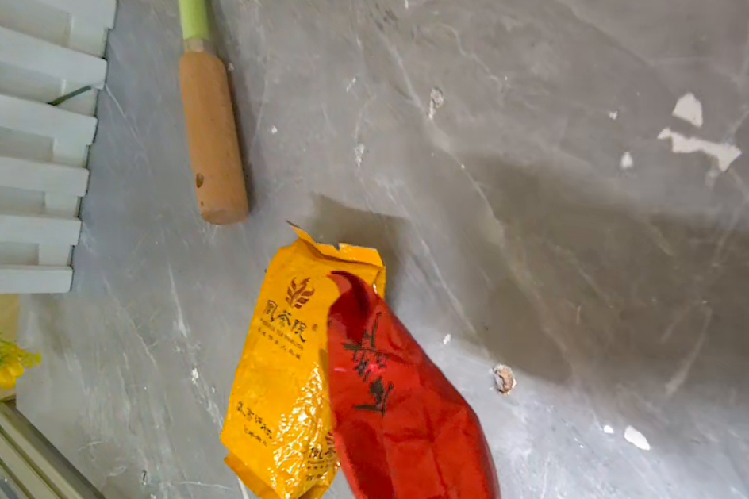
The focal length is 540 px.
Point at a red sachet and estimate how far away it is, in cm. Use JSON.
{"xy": [412, 447], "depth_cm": 11.3}
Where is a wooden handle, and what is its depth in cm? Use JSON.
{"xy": [201, 71], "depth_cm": 26.9}
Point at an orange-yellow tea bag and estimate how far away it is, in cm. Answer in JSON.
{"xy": [274, 434], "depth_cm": 21.6}
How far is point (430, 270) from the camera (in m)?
0.22
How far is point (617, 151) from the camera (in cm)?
17.3
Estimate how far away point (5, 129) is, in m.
0.34
